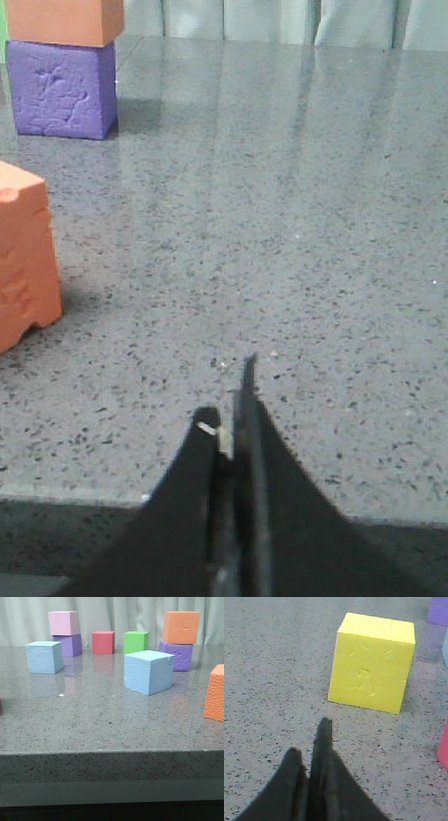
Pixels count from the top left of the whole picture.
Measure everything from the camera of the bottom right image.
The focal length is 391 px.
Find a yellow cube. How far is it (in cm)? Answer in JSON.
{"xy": [372, 662], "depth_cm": 30.6}
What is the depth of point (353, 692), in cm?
31.9
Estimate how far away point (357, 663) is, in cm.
30.9
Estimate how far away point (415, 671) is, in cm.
40.8
